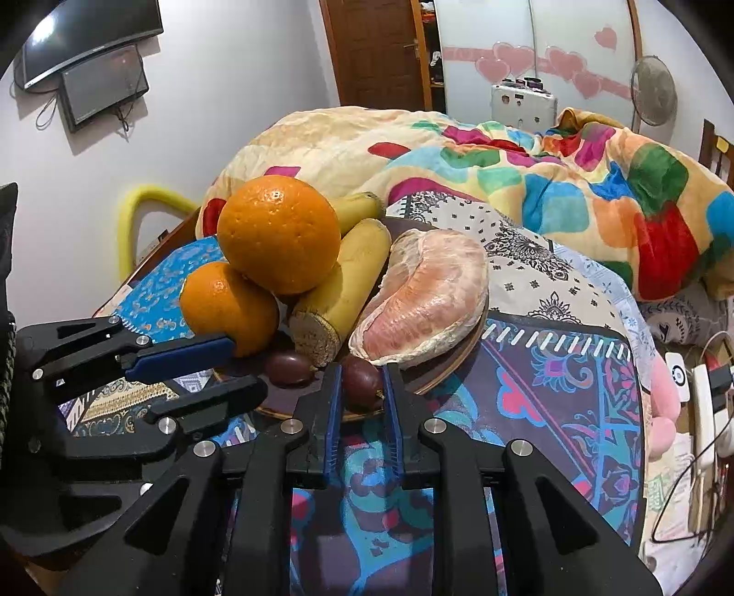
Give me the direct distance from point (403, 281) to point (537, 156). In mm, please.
Around 757 mm.

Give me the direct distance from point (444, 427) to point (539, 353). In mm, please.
Around 109 mm.

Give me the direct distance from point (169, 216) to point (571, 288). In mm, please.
Around 1479 mm.

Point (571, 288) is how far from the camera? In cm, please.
That's 16 cm.

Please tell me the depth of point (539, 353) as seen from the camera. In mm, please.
Close to 145 mm.

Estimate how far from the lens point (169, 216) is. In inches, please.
Close to 43 in.

